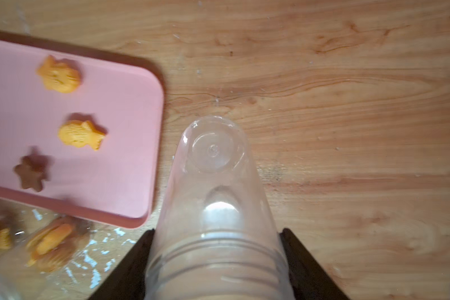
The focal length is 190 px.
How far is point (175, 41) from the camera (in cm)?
24.5
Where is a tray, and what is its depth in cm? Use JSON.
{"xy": [10, 115], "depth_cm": 28.1}
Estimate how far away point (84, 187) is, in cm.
29.3
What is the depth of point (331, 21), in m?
0.22
